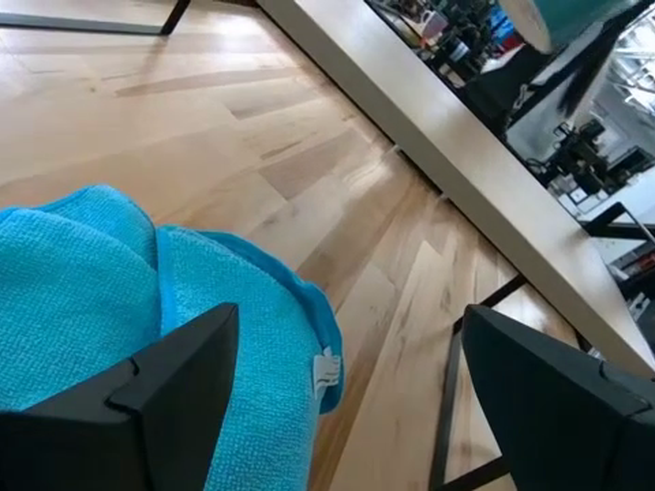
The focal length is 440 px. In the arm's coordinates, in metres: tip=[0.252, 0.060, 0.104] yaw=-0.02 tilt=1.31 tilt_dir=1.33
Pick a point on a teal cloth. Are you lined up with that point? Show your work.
Teal cloth: pixel (26, 299)
Where the gripper would land if lowered vertically: below the picture
Error right in the picture ≈ -0.074 m
Error up in the picture ≈ 0.051 m
Picture right, in the arm's axes = (cos(yaw), sin(yaw)) = (cos(-0.02), sin(-0.02)) = (1.000, -0.020)
Picture up, in the arm's axes = (-sin(yaw), cos(yaw)) = (0.020, 1.000)
Move = error right * picture right + error up * picture up = -0.074 * (1.000, -0.020) + 0.051 * (0.020, 1.000) = (-0.073, 0.052) m
Target = tip + move = (0.252, 0.060) + (-0.073, 0.052) = (0.179, 0.112) m
Distance to move = sqrt((-0.073)^2 + 0.052^2) = 0.090 m
Lined up (within 0.02 m)? 0.090 >= 0.02, so no
